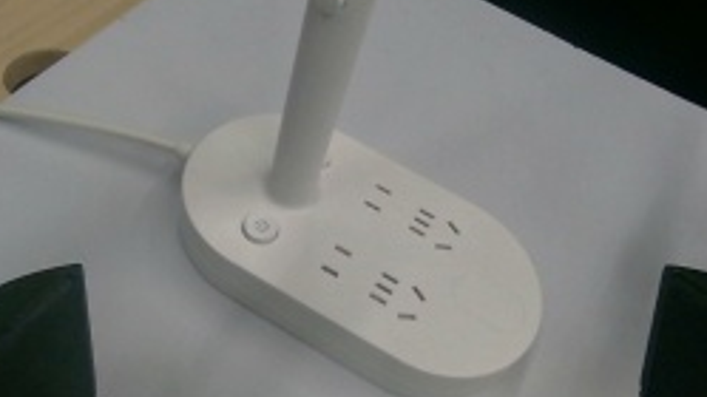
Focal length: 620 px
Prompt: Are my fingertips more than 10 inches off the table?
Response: nope

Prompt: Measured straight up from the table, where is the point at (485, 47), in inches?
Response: ~0.0 inches

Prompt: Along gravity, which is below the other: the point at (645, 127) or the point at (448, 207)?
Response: the point at (645, 127)

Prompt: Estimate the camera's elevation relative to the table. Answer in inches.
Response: ~10.1 inches

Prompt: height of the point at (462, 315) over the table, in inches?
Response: ~1.2 inches

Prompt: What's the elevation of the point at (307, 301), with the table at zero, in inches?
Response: ~1.2 inches

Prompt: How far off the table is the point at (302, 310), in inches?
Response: ~1.0 inches

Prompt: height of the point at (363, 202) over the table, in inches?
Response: ~1.2 inches

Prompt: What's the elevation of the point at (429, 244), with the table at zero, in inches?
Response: ~1.2 inches

